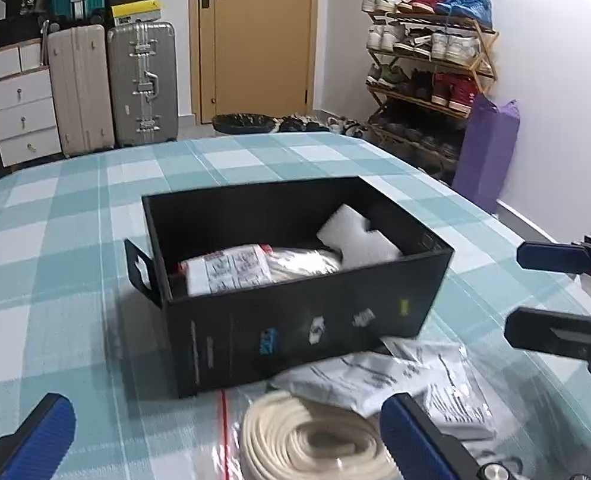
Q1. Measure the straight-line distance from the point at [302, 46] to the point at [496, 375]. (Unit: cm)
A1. ~266.4 cm

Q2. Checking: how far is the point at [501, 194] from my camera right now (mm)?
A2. ~1515 mm

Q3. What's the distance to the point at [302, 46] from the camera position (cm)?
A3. ~241.9 cm

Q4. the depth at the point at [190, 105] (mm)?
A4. ~2284 mm

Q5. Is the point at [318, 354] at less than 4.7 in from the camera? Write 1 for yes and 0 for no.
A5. 0

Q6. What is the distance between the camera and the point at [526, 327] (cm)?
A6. ~13.3 cm

